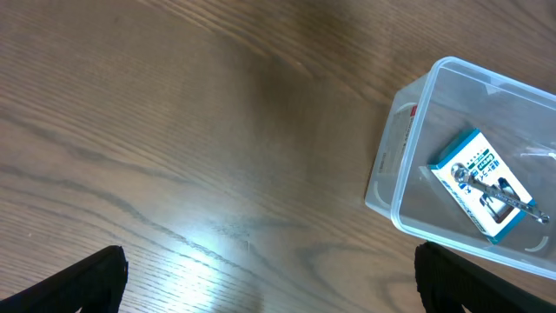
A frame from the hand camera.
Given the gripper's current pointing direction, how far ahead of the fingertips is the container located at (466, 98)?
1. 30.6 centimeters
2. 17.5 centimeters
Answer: 1. 30.6 centimeters
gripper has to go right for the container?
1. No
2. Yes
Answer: 2. Yes
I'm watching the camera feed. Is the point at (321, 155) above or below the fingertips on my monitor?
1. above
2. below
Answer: 1. above
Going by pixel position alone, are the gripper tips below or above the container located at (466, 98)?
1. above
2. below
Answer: 2. below
